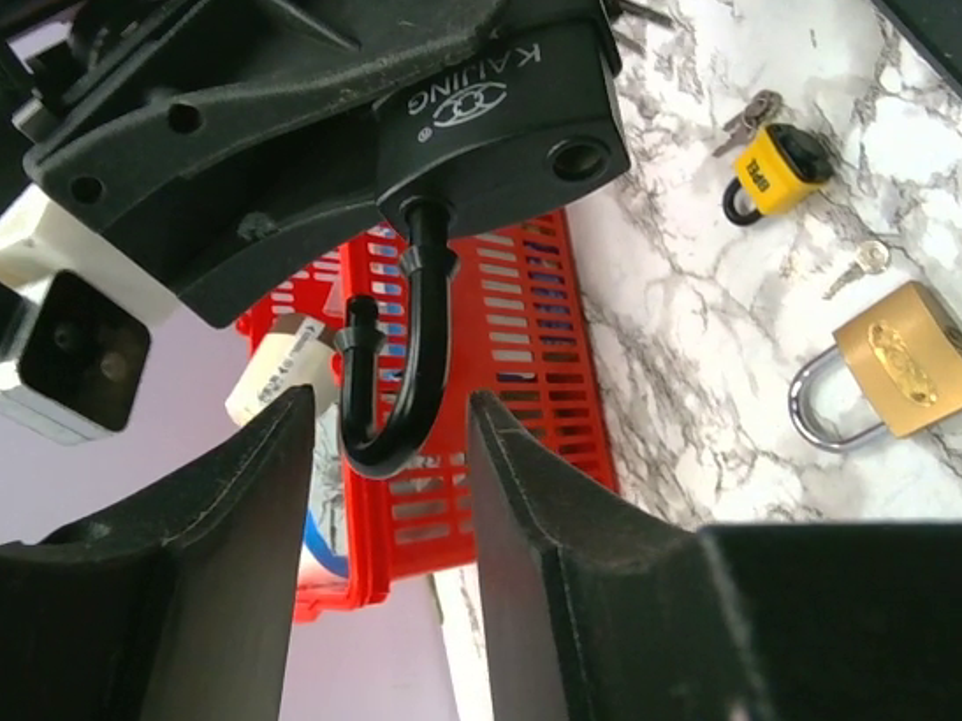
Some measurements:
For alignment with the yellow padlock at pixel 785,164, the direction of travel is right.
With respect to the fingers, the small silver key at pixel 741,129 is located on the right.
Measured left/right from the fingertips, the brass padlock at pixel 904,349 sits twenty-five centimetres to the right.
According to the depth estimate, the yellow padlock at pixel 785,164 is forty centimetres from the camera.
